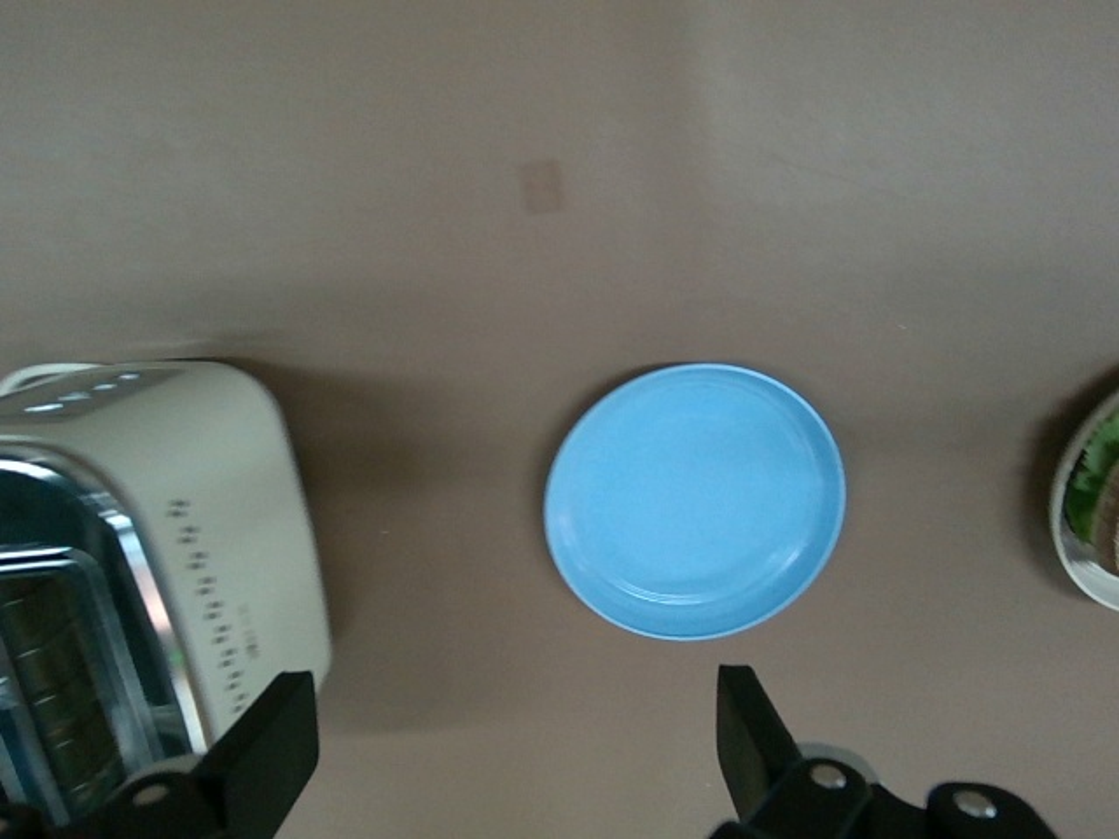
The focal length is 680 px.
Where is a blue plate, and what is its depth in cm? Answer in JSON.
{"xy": [693, 497], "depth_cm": 46.3}
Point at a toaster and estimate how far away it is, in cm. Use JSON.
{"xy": [161, 586], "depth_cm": 28.3}
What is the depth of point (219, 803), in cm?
11.0
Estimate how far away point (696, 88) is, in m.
0.393
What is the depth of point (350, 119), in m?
0.390
